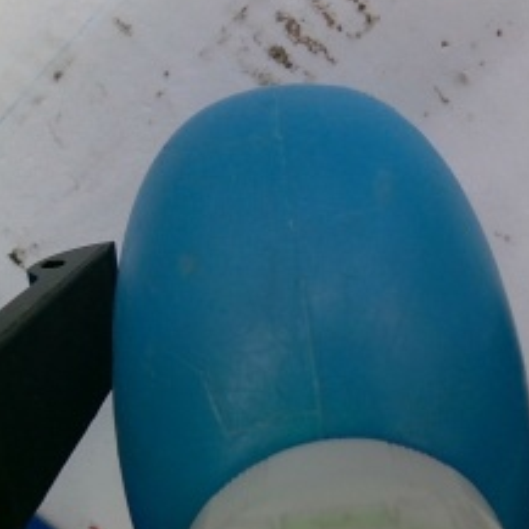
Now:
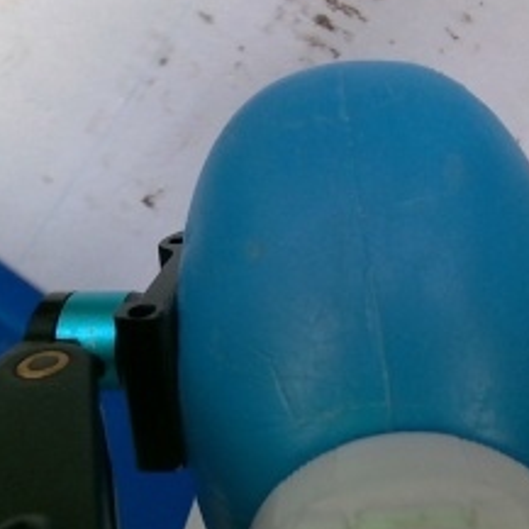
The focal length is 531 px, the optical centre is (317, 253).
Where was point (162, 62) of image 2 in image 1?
[56, 76]
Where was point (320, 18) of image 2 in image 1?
[276, 50]
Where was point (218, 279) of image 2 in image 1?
on the gripper
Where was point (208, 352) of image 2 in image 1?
on the gripper
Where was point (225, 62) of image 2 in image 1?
[143, 88]
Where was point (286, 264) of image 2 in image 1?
moved
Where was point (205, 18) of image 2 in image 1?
[123, 27]
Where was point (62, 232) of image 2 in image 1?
out of view
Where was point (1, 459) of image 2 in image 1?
on the gripper
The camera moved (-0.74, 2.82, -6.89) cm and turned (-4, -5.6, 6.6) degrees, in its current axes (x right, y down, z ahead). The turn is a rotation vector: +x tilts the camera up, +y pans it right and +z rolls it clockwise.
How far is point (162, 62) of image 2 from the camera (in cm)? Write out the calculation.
In image 1: (56, 76)
Lens distortion: small
Without the rotation = (56, 76) rotated by (4, 5.6, -6.6) degrees = (92, 71)
Shift in x = 92 - 162 = -70 px
Pixels from centre = 92 - 317 = -225 px
Depth = (focal length * move right - pixels from centre * move ahead) / shift = (531 * (-0.74) - (-225) * (-6.89)) / (-70) = (-392.94 - 1550.25) / (-70) = -1943.19 / (-70) = 27.8 cm
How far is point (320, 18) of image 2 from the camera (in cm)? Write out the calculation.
In image 1: (276, 50)
Lens distortion: small
Without the rotation = (276, 50) rotated by (4, 5.6, -6.6) degrees = (302, 11)
Shift in x = 302 - 320 = -18 px
Pixels from centre = 302 - 317 = -15 px
Depth = (focal length * move right - pixels from centre * move ahead) / shift = (531 * (-0.74) - (-15) * (-6.89)) / (-18) = (-392.94 - 103.35) / (-18) = -496.29 / (-18) = 27.6 cm
